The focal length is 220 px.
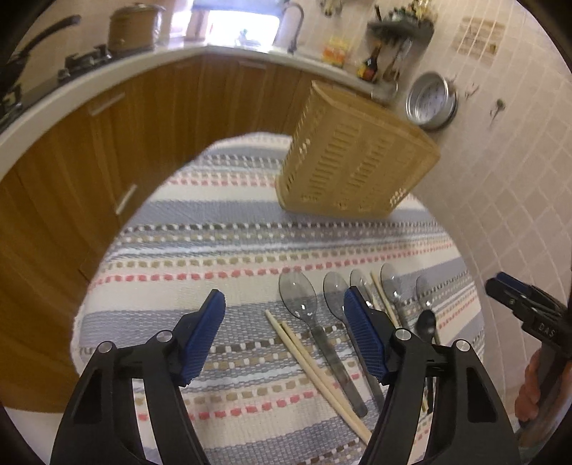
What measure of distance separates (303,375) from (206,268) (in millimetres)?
134

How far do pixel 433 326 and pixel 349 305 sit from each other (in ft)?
0.690

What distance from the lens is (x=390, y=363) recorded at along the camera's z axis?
6.1 cm

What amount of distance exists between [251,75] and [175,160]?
596mm

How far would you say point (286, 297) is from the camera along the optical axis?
0.210 m

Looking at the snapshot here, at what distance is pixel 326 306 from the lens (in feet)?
0.711

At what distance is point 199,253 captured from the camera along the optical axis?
0.207 meters

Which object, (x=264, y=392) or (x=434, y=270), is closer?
(x=264, y=392)

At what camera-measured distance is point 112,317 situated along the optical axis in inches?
5.50

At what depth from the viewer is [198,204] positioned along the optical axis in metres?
0.239

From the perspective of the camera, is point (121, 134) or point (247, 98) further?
point (247, 98)

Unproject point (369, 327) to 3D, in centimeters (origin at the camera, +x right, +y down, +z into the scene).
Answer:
(3.4, 3.7, 8.1)

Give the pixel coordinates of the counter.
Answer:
(178, 57)

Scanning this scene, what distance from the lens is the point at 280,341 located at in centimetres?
18.2

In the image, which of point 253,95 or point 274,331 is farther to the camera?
point 253,95

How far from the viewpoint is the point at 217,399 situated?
5.30 inches

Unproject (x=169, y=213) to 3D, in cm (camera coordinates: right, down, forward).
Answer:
(-13.0, -2.6, 21.9)

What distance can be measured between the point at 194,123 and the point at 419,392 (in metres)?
1.415
